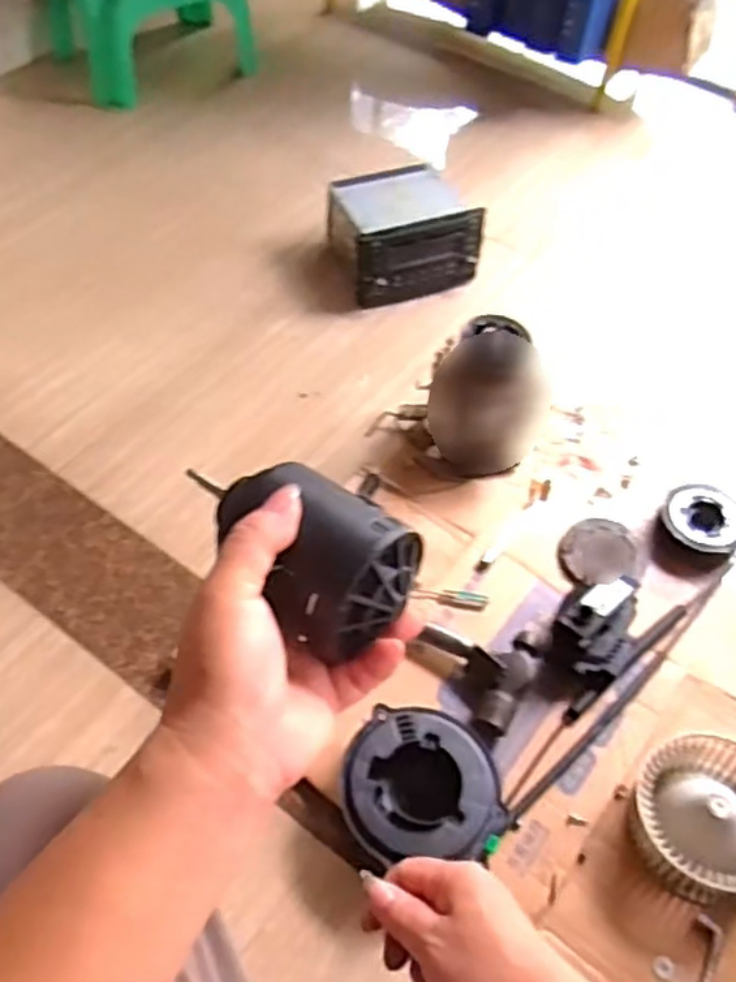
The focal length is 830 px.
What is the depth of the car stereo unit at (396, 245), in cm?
132.7
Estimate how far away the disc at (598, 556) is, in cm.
101.3
